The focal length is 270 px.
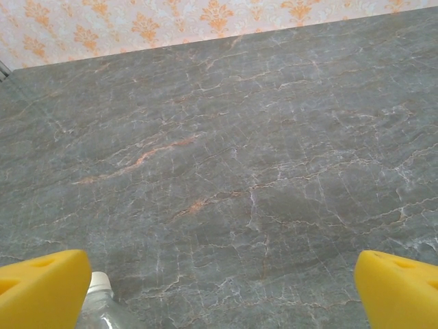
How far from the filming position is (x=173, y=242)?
27.1 cm

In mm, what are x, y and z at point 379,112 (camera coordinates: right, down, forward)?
(182, -58, 306)

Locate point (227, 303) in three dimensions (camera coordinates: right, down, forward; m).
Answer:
(0.004, 0.120, 0.226)

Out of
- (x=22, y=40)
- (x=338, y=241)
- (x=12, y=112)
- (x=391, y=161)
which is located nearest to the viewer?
(x=338, y=241)

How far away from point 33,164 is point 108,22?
0.997 ft

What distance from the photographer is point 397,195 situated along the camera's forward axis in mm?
246

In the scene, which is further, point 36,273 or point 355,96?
point 355,96

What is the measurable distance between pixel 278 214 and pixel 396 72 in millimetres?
247

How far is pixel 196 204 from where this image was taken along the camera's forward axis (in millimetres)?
292

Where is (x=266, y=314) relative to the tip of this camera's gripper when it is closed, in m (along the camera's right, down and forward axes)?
(0.036, 0.088, 0.121)

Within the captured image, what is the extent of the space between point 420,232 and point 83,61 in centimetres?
64.3

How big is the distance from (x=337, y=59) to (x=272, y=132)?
0.159 meters

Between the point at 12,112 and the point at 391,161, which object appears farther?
the point at 12,112

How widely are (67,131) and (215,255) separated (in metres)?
0.334

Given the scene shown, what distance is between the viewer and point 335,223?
244 mm

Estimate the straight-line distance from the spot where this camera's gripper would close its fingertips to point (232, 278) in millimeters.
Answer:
159

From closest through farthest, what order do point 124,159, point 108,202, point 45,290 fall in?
point 45,290
point 108,202
point 124,159

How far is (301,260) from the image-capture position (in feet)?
0.762

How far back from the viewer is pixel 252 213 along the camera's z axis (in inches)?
10.63

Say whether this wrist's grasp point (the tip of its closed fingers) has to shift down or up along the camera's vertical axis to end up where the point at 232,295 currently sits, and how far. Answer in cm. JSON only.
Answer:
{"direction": "down", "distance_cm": 7.9}

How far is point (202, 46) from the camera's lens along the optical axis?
0.488 m

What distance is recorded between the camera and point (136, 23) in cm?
50.6

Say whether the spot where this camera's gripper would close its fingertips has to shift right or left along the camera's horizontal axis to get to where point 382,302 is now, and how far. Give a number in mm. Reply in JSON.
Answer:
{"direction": "right", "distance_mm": 48}

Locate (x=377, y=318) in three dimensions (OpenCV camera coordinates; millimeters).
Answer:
(48, 49, 83)

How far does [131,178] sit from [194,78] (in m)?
0.194

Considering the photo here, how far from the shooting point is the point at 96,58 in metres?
0.564

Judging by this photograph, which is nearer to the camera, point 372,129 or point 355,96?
point 372,129
